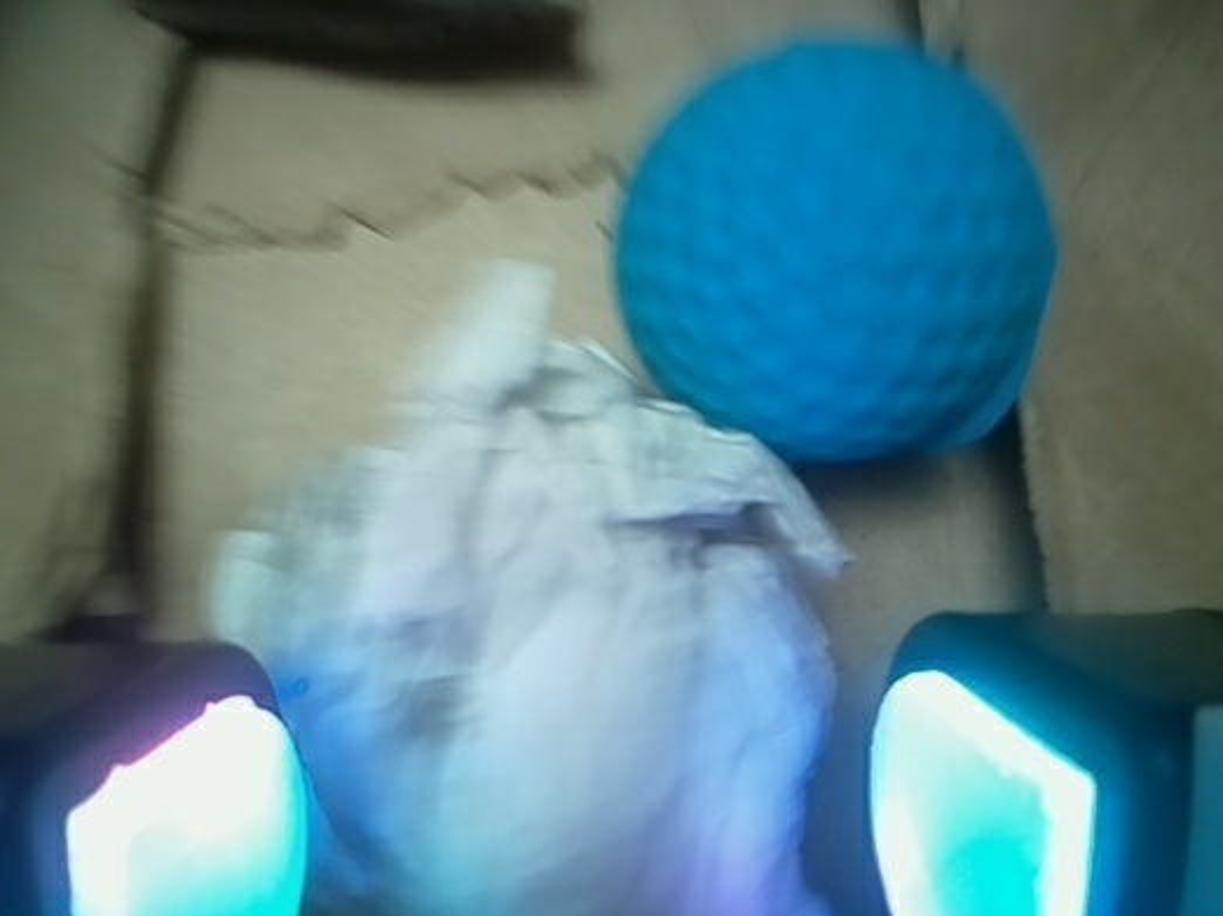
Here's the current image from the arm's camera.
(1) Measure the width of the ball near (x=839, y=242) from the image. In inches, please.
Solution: 1.5 inches
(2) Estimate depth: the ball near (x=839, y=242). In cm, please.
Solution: 6.2 centimeters
